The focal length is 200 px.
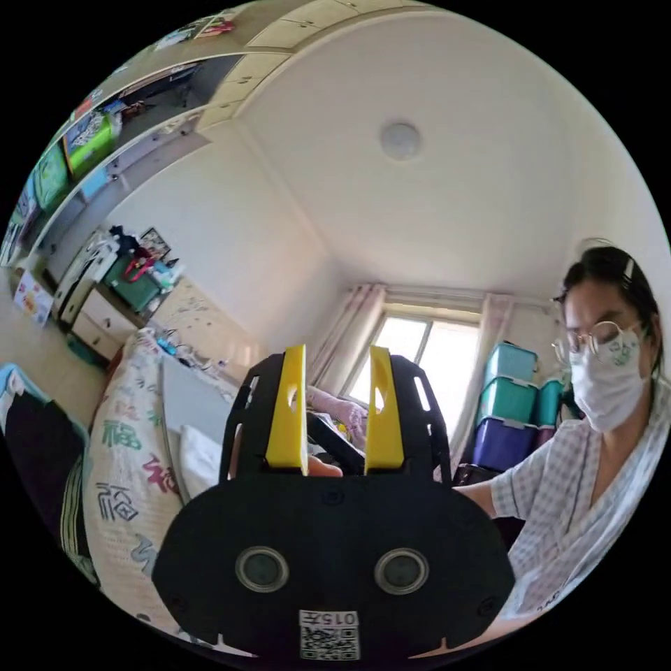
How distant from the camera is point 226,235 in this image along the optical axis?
2265 mm

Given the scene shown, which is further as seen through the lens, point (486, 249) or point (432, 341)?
point (432, 341)

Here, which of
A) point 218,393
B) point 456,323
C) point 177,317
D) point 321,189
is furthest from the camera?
point 456,323

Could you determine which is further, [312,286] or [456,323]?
[312,286]

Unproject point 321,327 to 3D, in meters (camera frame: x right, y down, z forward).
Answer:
(-0.313, -0.270, 3.970)

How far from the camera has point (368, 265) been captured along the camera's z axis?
3501mm

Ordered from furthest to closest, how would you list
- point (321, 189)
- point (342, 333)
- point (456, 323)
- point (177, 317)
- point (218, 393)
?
point (342, 333)
point (456, 323)
point (321, 189)
point (177, 317)
point (218, 393)

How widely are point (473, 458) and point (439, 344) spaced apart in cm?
189.6

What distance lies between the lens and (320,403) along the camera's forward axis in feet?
7.920

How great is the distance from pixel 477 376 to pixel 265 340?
3.196 metres

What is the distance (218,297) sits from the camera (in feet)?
7.955

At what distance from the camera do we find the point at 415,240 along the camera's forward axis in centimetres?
252.0

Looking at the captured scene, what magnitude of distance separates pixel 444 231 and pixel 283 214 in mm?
2517

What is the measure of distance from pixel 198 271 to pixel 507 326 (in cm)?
430.9

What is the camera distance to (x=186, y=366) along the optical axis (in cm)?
160.3

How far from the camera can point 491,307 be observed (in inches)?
93.88

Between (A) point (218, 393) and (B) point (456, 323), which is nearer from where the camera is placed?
(A) point (218, 393)

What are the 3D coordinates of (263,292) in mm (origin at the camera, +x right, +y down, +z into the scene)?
(-1179, -774, 2962)

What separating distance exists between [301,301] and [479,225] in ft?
10.191

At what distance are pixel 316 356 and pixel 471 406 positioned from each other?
2627 millimetres

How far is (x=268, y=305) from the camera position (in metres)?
3.075

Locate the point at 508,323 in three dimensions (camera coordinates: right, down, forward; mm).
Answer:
(2452, -249, 2155)

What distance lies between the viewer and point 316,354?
3596 millimetres
